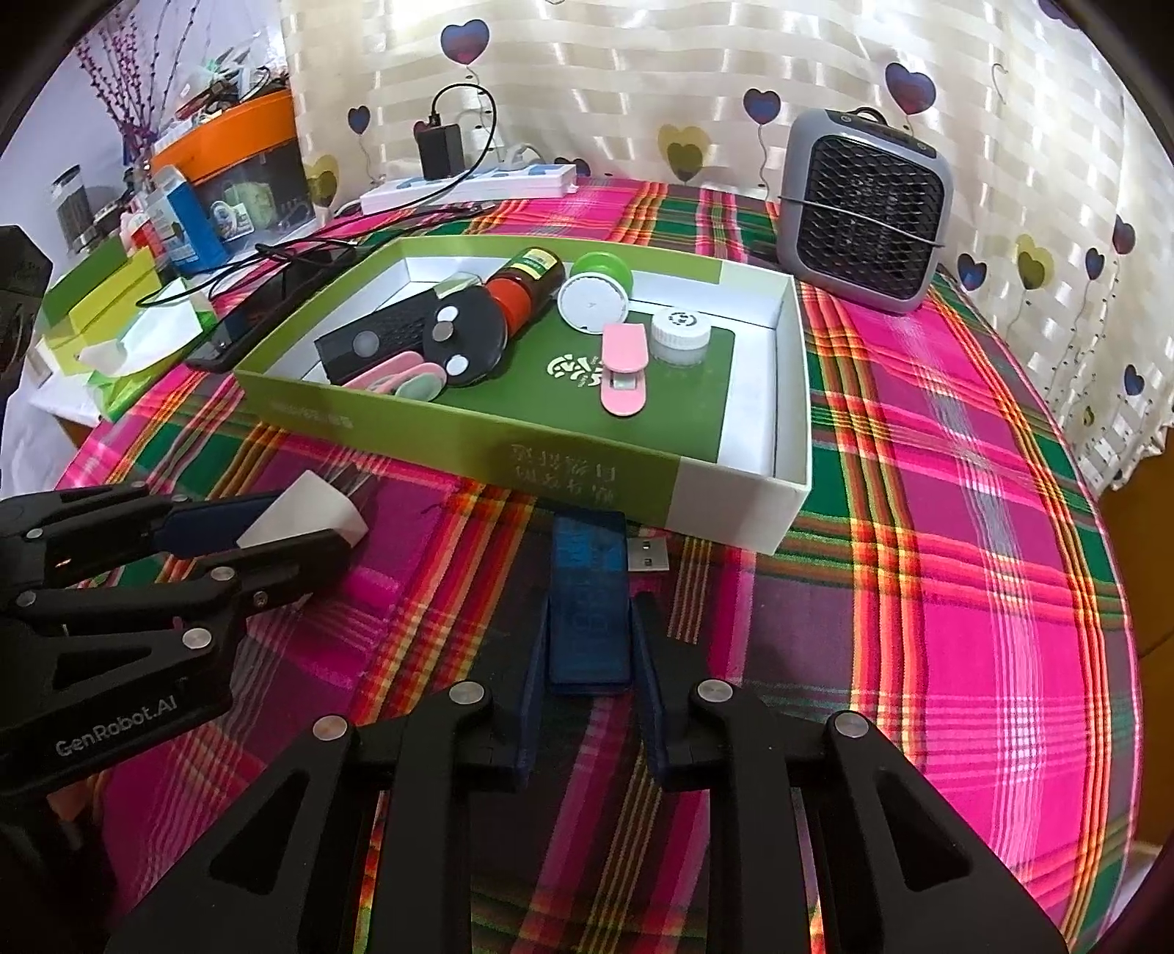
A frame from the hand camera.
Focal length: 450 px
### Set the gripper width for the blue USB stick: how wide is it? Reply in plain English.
For the blue USB stick, the width is 0.8 inches.

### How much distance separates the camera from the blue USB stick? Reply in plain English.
The blue USB stick has a depth from the camera of 4.7 inches.

